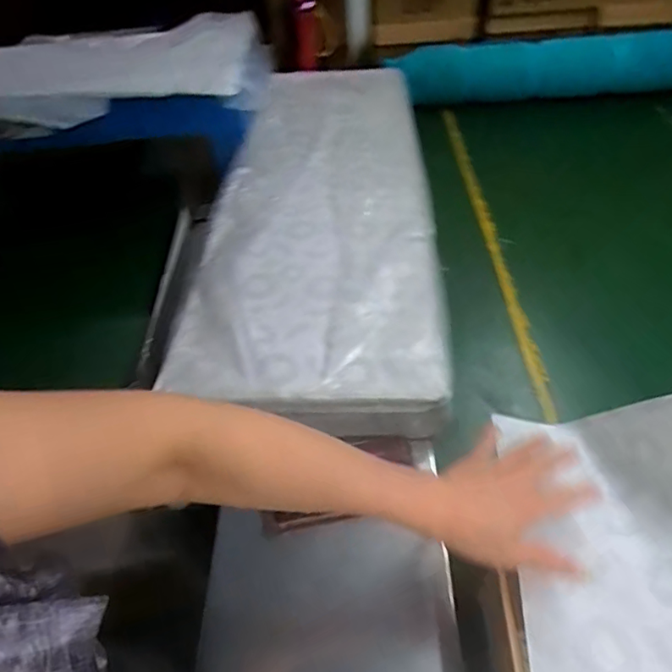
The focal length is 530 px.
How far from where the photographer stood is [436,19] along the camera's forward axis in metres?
1.20

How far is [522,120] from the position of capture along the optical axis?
1.04 metres

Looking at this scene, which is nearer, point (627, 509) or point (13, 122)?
point (627, 509)

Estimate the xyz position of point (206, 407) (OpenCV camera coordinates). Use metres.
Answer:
(-0.077, 0.043, 0.315)

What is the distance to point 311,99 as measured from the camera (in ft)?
3.29

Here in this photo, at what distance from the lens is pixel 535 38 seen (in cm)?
107.3

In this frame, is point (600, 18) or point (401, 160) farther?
point (600, 18)

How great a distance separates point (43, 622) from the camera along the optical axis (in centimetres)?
23.5

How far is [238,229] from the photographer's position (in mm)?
767

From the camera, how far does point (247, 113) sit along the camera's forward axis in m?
0.93

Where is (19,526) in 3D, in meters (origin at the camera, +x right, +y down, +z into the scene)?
(-0.154, 0.092, 0.256)

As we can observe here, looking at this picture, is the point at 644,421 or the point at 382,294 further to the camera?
the point at 382,294

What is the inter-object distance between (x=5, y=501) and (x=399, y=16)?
1236 mm

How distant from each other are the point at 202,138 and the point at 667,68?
102.5 centimetres

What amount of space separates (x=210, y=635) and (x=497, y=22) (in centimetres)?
127.7

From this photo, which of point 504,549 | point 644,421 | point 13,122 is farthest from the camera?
point 13,122

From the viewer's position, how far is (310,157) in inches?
34.92

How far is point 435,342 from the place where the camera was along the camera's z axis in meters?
0.60

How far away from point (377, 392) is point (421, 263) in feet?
0.70

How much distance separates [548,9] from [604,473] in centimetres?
109.9

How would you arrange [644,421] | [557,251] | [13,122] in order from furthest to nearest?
[13,122] > [557,251] > [644,421]

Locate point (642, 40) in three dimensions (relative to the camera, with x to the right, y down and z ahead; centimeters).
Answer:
(64.2, -62.0, 110.9)

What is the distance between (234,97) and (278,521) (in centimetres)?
68.9
